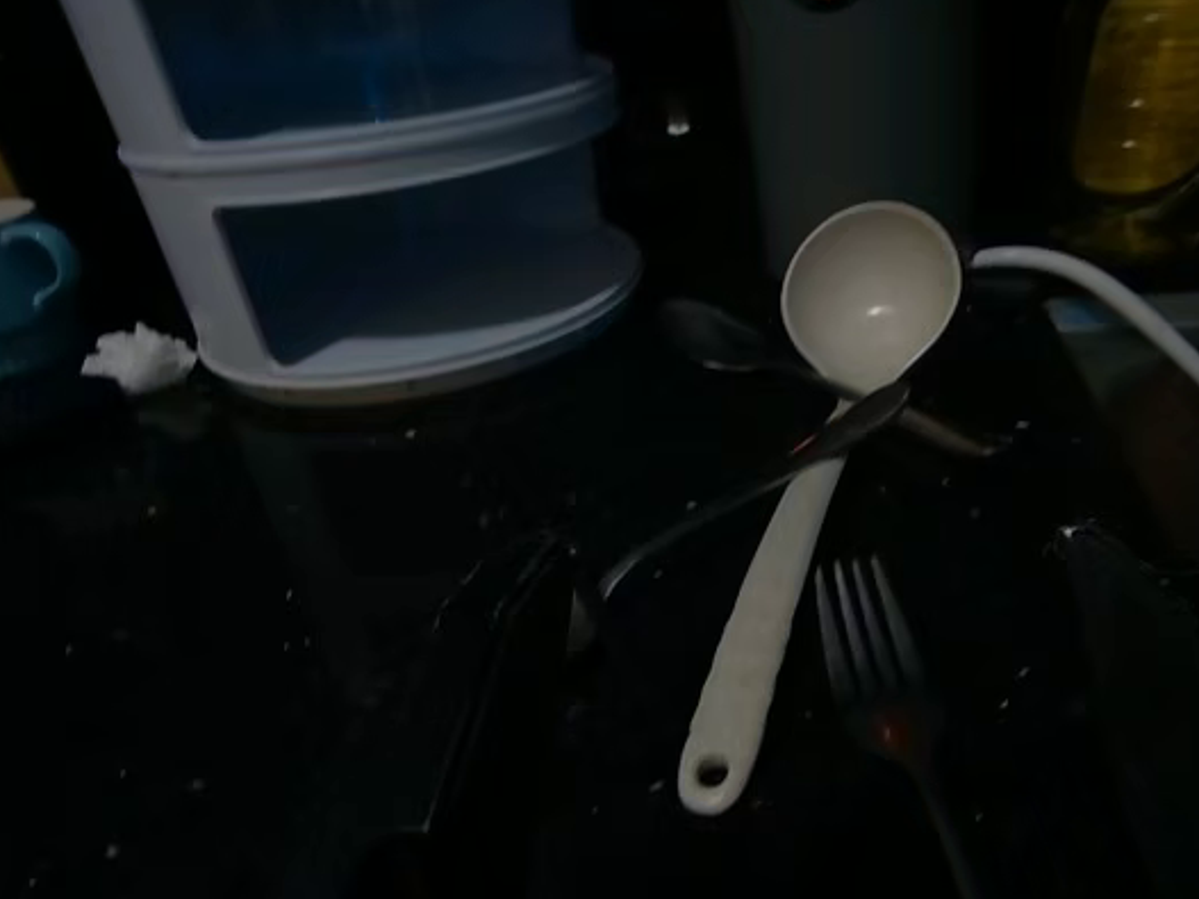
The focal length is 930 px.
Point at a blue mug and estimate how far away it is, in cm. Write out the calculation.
Position in the image: (35, 262)
Endpoints: (36, 221), (36, 367)
Size in the image = 367 − 221 = 146 px
Physical size ≈ 7.7 cm
Depth = focal length × physical size ÷ size in the image = 930 × 7.7 ÷ 146 = 49.0 cm
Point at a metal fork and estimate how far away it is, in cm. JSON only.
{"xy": [874, 670], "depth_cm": 24.3}
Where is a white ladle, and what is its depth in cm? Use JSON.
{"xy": [874, 278], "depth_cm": 37.4}
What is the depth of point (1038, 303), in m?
0.449
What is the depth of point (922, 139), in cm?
42.2
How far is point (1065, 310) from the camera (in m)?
0.470
